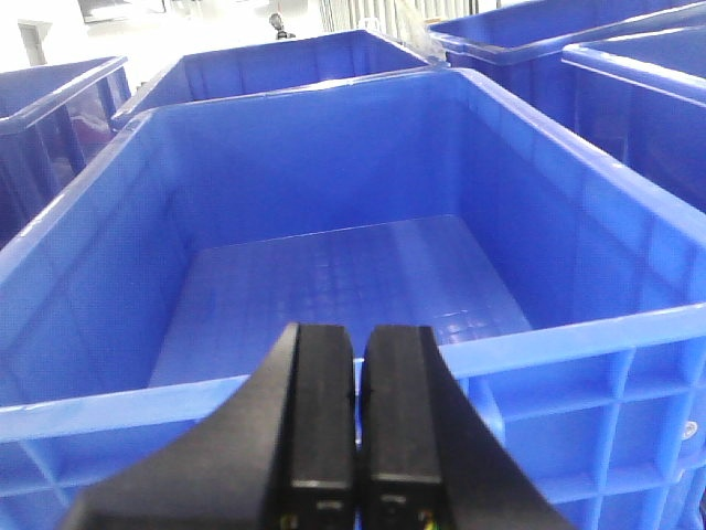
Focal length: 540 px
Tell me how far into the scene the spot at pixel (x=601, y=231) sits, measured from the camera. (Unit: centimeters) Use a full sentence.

Along the camera's viewing axis, the spot at pixel (x=601, y=231) is 28.8 cm out.

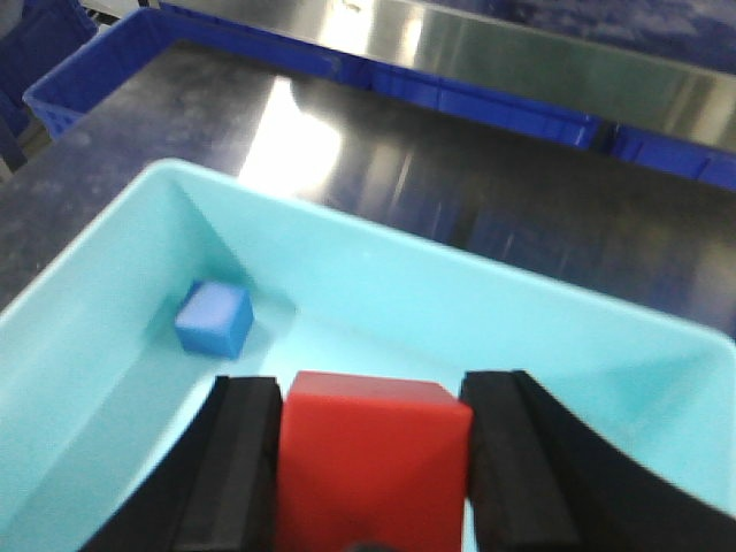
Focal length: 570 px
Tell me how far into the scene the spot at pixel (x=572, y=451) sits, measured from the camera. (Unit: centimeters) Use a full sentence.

Along the camera's viewing axis, the spot at pixel (x=572, y=451) is 8.4 cm out.

